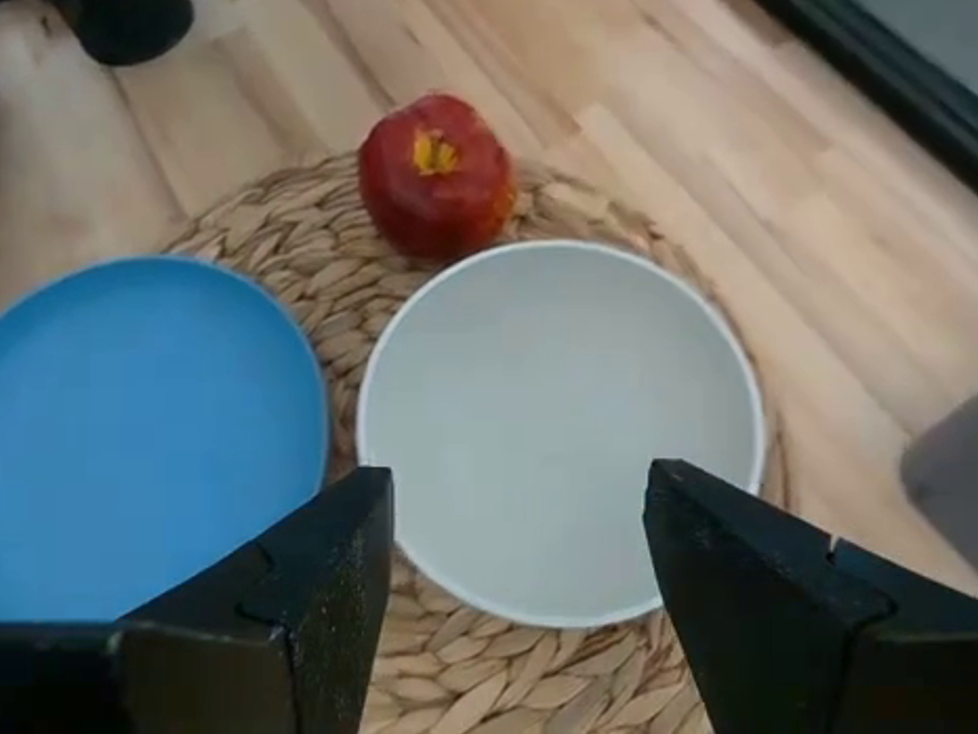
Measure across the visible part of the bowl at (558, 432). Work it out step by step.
Actual span ≈ 14.9 cm
Edges: (427, 575), (682, 281)
Span in pixels = √((682 - 427)² + (575 - 281)²) = 389 px
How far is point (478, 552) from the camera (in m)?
0.257
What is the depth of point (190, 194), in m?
0.411
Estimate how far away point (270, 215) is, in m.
0.388
